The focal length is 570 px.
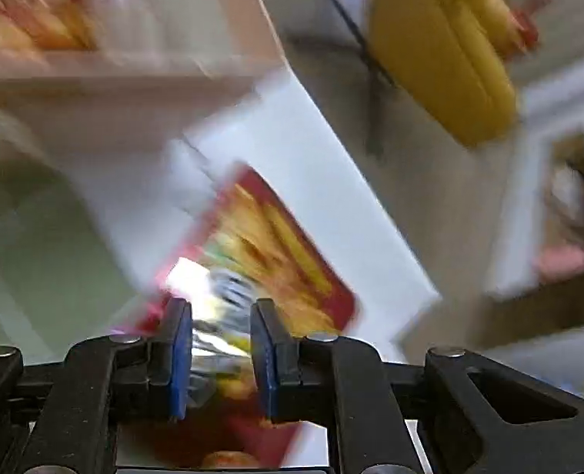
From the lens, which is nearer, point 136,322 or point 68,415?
point 68,415

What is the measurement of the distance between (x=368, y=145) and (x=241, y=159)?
1911 mm

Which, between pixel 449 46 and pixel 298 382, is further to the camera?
pixel 449 46

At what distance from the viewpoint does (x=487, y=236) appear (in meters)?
2.875

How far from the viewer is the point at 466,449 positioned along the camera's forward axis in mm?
76

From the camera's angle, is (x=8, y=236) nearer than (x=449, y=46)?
Yes

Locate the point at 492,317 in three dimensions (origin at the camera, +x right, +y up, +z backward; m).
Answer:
(0.886, -0.364, -2.418)

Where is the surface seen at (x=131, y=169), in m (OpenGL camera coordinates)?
(-0.058, 0.024, -0.201)

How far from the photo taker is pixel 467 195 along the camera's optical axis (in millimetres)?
2819

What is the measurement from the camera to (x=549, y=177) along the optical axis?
11.346 ft

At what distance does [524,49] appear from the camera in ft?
10.320

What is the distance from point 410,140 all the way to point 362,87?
36.7 cm

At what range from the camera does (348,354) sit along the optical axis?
0.336 feet

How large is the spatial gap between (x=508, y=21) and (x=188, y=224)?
227.0 cm

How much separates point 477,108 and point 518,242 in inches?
56.03

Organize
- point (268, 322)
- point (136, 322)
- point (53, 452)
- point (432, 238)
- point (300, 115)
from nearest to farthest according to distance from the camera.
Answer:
point (53, 452)
point (268, 322)
point (136, 322)
point (300, 115)
point (432, 238)

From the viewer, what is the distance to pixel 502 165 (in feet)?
11.545

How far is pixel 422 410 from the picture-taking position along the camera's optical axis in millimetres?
97

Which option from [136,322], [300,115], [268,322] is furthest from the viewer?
[300,115]

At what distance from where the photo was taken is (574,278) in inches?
89.20

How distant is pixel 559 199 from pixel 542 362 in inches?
56.35

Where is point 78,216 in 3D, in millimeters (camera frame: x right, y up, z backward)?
(-69, 6, -179)

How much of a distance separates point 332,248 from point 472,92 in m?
1.575
